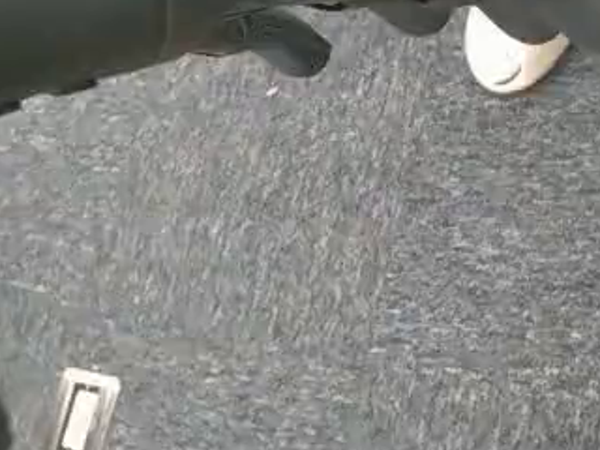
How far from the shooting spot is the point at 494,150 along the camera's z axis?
761mm

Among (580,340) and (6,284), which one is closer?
(580,340)

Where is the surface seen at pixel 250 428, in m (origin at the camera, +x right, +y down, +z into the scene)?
(-0.049, 0.214, 0.851)

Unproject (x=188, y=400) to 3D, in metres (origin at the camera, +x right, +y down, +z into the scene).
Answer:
(-0.122, 0.198, 0.929)

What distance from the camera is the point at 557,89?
0.738 metres

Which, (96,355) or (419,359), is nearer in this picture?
(419,359)

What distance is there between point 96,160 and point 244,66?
0.282 m

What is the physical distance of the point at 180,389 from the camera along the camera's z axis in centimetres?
94.2

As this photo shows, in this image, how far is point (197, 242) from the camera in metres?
1.004

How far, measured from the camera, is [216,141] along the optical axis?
3.422 ft

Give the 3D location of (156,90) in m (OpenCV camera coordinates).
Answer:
(-0.187, -0.180, 1.160)

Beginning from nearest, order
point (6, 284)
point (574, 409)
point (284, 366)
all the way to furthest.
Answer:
point (574, 409)
point (284, 366)
point (6, 284)

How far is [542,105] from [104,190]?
654mm

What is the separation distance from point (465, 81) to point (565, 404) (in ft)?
1.140

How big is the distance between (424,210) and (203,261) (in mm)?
308

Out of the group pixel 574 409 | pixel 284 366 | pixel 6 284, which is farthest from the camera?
pixel 6 284

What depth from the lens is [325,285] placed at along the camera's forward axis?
0.846m

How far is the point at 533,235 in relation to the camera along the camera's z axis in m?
0.702

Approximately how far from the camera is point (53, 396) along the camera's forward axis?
3.594ft

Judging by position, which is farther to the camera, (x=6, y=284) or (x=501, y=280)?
(x=6, y=284)

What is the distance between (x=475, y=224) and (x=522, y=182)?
5.9cm

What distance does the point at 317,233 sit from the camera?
87.9cm

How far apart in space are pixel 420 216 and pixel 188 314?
0.327 m
